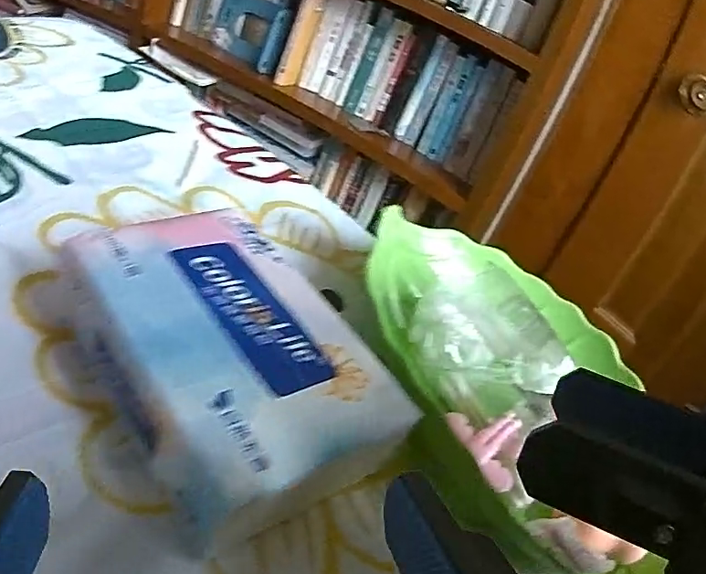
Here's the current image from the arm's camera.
For this image, determine the depth of the spot at <177, 535>. Report lengths in m. Number only.
Answer:
0.17
What's the distance from my viewpoint to the spot at <146, 228> (m)? Number only.
Answer:
0.21
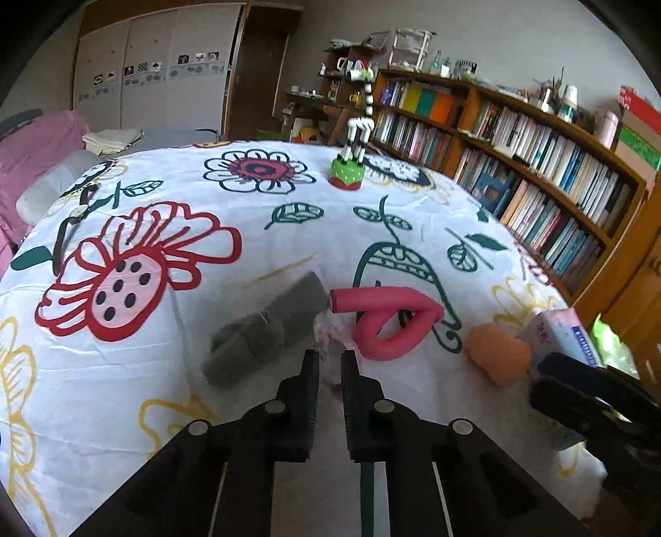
For this image, determine the depth of the spot at <361, 460>. Report lengths in m. Number only.
Answer:
0.07
What's the distance from my viewpoint to the spot at <383, 495> (m)? Number only.
Answer:
0.10
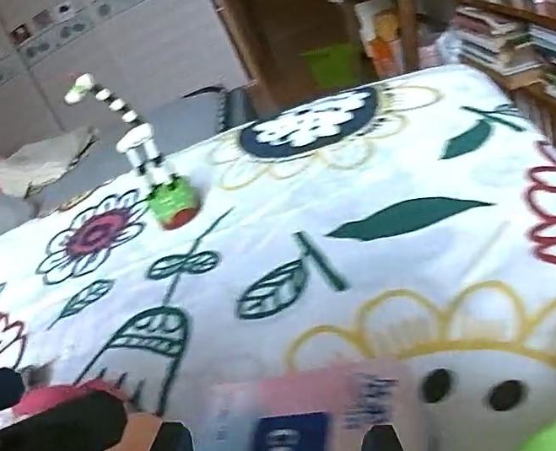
For this image, determine the depth of the spot at <18, 378>. Report lengths in m. Number only.
Answer:
0.22
What's the distance from my viewpoint to the spot at <186, 141> (m)? Number only.
Answer:
1.93
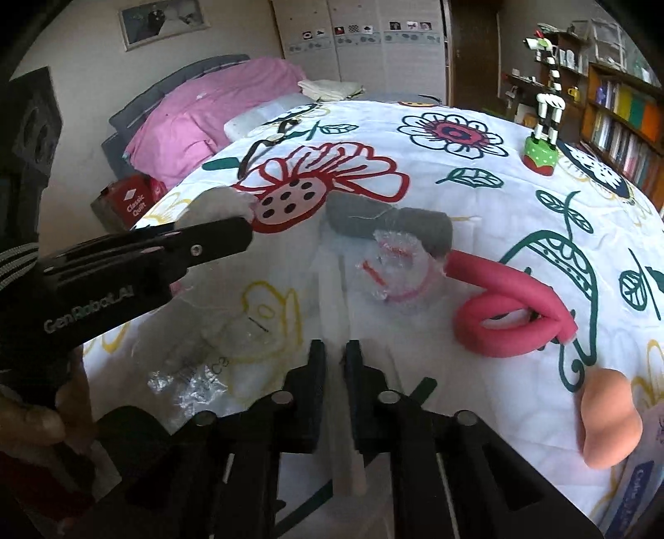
For this image, determine the depth of the spot at <192, 394>. Report lengths in m. Number only.
Answer:
0.12
What's the distance from my viewpoint to the spot at <419, 351> (m)? Number only.
Answer:
0.12
